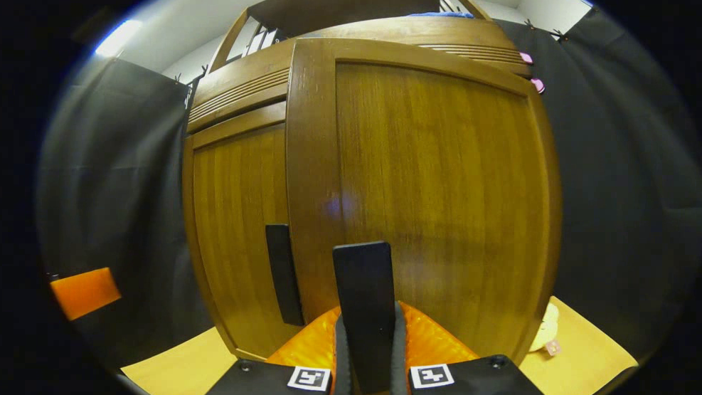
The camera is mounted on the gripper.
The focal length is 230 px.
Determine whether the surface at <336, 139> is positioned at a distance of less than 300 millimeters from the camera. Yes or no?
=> yes
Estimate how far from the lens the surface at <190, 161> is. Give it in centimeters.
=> 34.1 centimeters
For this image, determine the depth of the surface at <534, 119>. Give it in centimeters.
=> 18.6 centimeters
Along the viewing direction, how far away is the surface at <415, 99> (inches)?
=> 6.7 inches
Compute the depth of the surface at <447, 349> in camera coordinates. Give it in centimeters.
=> 7.2 centimeters
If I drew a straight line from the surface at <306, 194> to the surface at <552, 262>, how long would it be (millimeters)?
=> 294 millimeters
